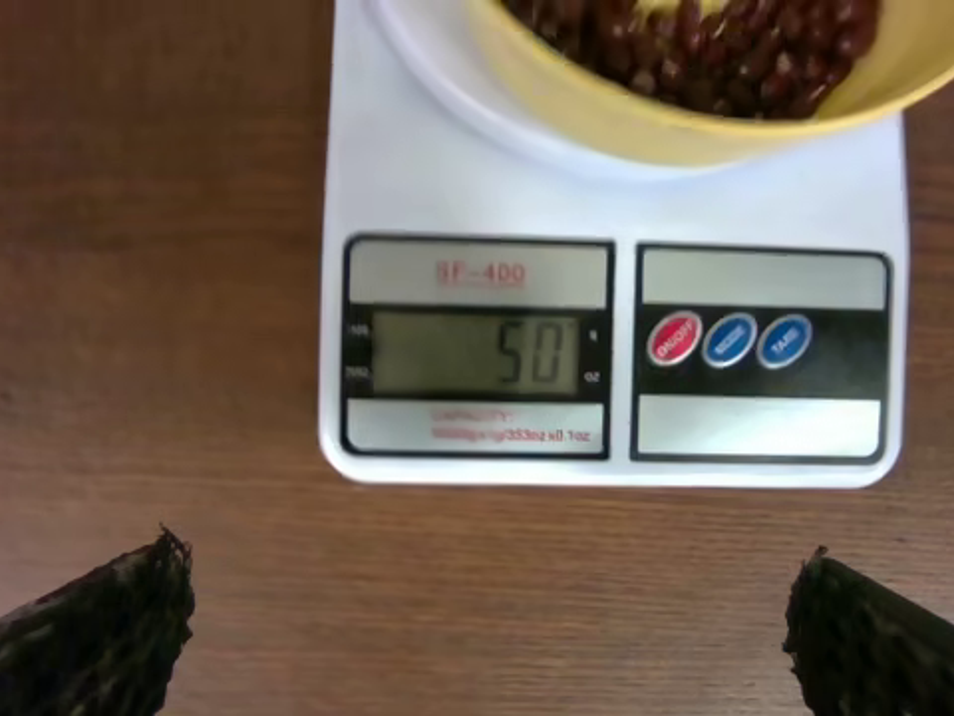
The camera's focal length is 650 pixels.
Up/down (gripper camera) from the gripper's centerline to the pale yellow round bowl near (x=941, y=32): up
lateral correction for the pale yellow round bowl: right
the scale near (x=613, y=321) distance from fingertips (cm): 8.8
